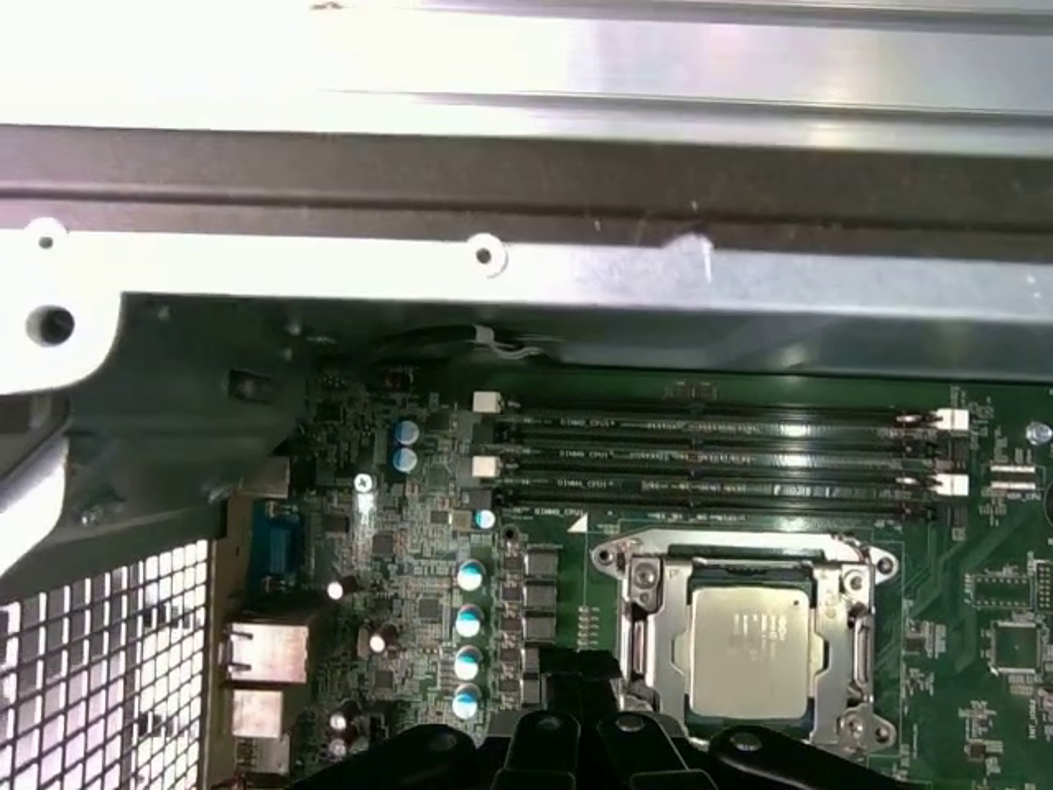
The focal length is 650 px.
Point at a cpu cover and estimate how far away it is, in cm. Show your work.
Location: (856, 634)
Edge pixels: (618, 639), (873, 646)
Apparent size = √((873 − 618)² + (646 − 639)²) = 255 px
Real size ≈ 8.4 cm
Distance from the camera = focal length × real size ÷ apparent size = 650 × 8.4 ÷ 255 = 21.4 cm
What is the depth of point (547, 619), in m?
0.212
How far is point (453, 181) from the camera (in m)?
0.072
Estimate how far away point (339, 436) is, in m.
0.221
